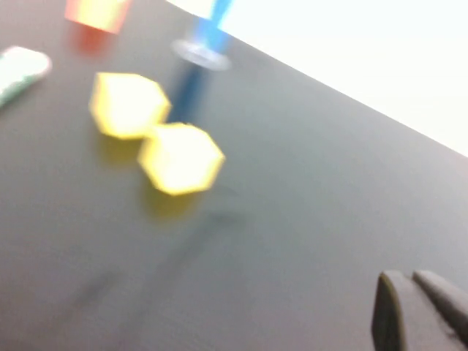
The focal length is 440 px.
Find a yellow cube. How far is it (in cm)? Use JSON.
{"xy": [129, 102], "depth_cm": 35.8}
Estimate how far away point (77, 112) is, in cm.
37.4
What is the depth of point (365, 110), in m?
0.590
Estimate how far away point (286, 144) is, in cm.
45.4
